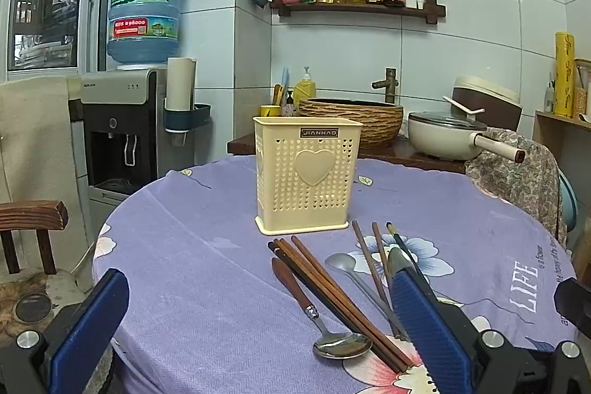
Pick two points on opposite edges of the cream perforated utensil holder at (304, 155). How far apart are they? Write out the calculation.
Real size ≈ 13.5 cm
Edge pixels: (257, 176), (353, 176)
Size in the image = 353 - 257 = 96 px
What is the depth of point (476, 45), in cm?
110.8
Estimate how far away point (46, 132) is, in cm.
90.7
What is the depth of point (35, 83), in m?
0.83
